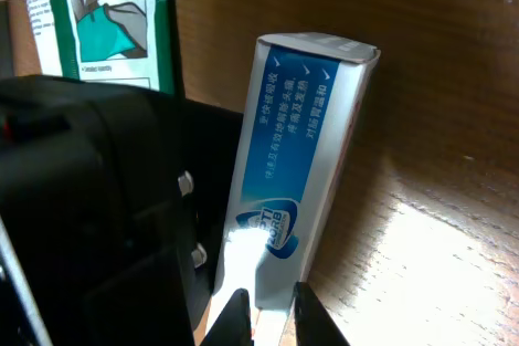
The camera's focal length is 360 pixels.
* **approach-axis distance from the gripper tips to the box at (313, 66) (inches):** 0.4
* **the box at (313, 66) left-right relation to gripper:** right
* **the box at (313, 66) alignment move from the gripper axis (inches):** 0.4 to the right, 2.4 up
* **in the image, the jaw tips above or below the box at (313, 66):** below
